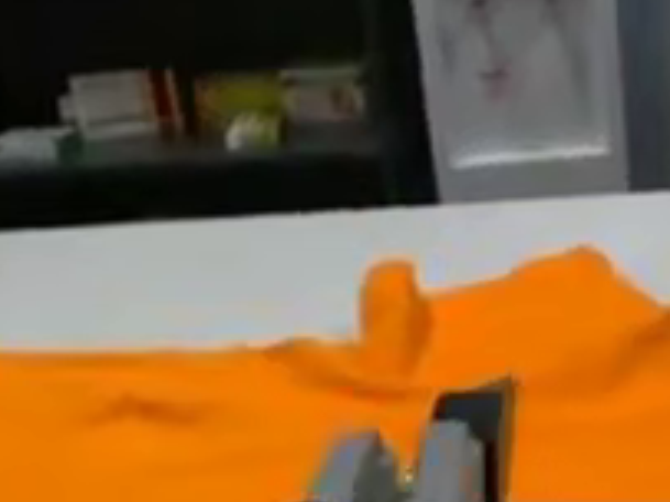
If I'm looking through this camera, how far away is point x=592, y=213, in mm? About 584 millimetres
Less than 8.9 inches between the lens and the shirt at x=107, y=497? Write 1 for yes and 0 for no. 0
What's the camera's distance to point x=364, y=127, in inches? About 73.5 inches
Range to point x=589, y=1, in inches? About 59.9 inches
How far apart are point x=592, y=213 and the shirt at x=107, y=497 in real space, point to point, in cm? About 29.0 centimetres
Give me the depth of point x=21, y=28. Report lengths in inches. About 83.6 inches
